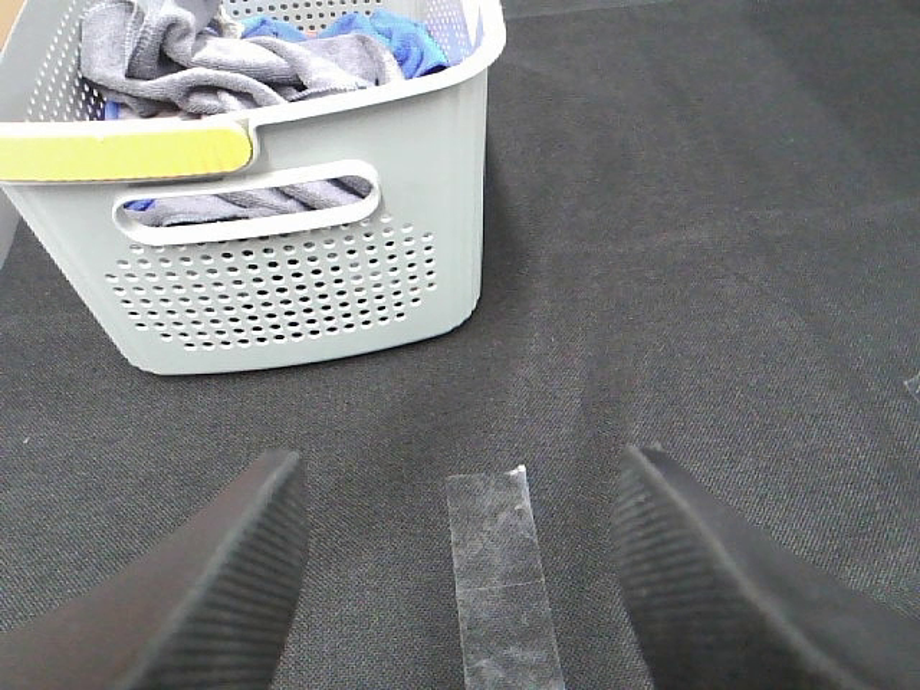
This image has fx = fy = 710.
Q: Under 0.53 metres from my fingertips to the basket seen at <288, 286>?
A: Yes.
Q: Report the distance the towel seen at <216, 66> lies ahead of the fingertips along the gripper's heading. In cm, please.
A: Close to 37.9 centimetres.
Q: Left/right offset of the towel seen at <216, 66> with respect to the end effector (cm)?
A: Estimate: 14.7 centimetres to the left.
